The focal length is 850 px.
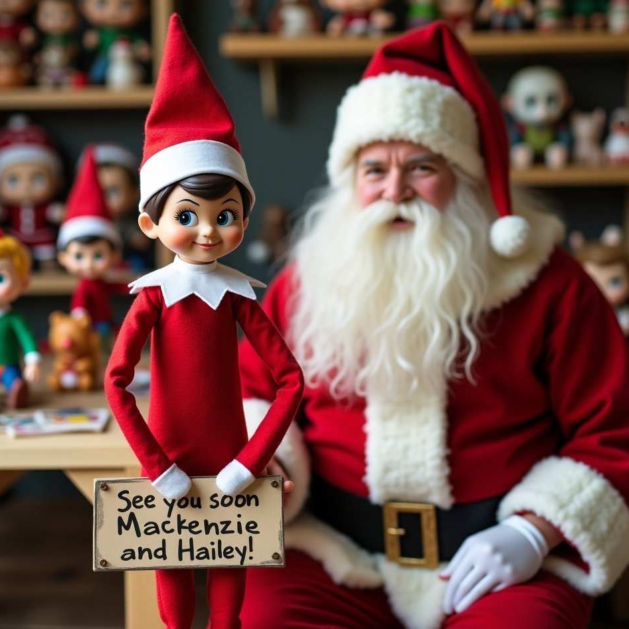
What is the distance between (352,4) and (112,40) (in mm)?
626

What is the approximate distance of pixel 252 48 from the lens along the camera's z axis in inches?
79.2

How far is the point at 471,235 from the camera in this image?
1.26m

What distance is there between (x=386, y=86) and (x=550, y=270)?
37 centimetres

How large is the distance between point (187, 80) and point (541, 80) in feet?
4.69

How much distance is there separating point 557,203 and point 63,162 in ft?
4.33

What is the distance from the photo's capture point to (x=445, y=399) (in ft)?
4.03

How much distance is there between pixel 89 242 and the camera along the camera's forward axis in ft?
5.02

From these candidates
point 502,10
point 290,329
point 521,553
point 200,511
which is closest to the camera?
point 200,511

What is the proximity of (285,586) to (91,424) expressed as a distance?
1.21 ft

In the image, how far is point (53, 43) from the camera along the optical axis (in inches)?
85.6

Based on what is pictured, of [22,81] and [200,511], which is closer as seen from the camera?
[200,511]

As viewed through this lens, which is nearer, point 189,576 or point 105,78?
point 189,576

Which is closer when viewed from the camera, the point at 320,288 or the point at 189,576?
the point at 189,576

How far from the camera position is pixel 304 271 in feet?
4.45

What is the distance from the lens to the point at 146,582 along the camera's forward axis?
1188 millimetres

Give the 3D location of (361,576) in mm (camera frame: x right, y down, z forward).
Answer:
(69, 381, 1228)

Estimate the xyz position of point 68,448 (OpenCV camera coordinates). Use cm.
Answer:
(-34, 18, 116)

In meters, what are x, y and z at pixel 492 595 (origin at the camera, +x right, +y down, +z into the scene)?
(0.24, 0.37, 1.13)

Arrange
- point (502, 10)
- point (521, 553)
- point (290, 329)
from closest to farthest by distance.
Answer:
point (521, 553), point (290, 329), point (502, 10)

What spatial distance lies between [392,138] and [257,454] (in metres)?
0.57

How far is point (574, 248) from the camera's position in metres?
2.14

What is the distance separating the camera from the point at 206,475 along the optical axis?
34.6 inches
